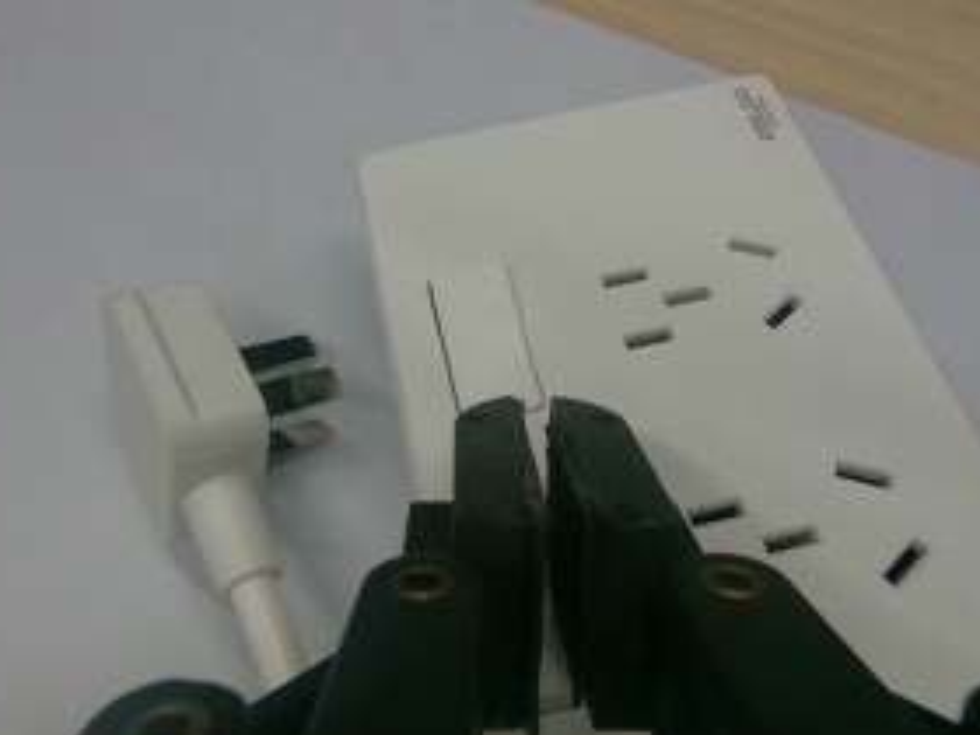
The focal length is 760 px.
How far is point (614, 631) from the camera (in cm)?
7.5
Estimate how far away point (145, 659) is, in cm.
13.0
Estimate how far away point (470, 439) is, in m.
0.093
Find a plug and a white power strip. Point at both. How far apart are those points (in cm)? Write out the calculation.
Plug: pixel (194, 407), depth ≈ 11.2 cm
White power strip: pixel (624, 264), depth ≈ 13.3 cm
Offset in the image plane ≈ 7.3 cm
Depth offset = 13.3 - 11.2 = 2.1 cm
Straight-line distance = √(offset in the image plane² + depth offset²) = √(7.3² + 2.1²) = 7.6 cm
